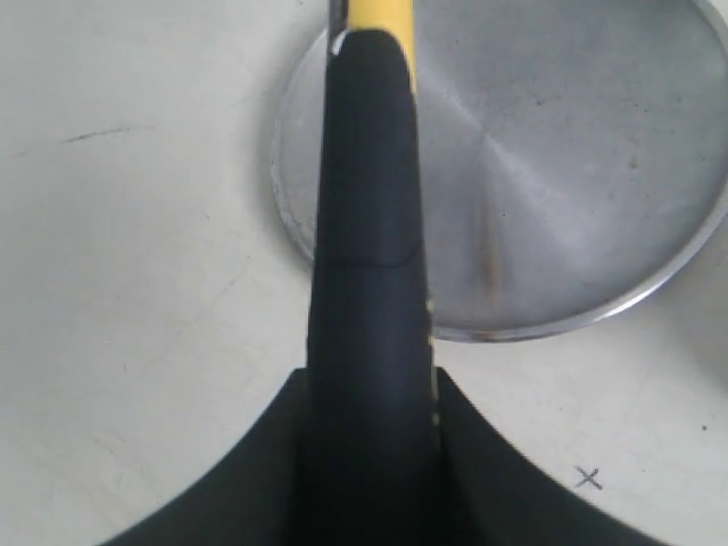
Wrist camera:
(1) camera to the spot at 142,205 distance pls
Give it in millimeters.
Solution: 296 mm.
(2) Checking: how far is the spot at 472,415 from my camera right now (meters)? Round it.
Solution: 0.09 m.
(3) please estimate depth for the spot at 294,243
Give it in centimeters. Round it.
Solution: 25 cm.
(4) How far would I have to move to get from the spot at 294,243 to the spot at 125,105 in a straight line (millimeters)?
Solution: 154 mm.
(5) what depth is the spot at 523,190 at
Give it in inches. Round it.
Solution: 9 in.
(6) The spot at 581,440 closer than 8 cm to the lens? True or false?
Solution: False.
